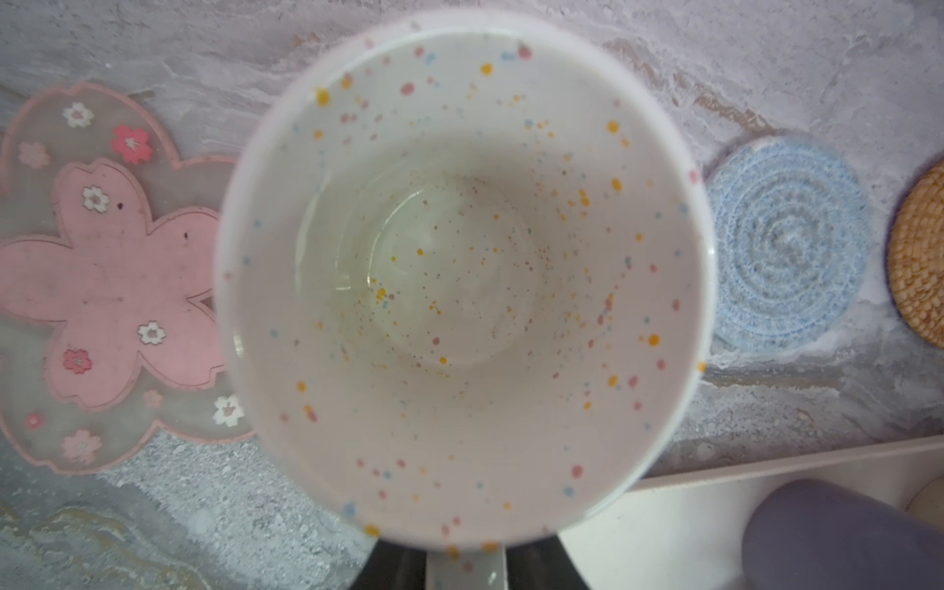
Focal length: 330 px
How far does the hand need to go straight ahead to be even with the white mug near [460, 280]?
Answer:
Roughly 71 millimeters.
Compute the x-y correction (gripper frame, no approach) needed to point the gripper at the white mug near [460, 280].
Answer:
Left 2 millimeters; up 25 millimeters.
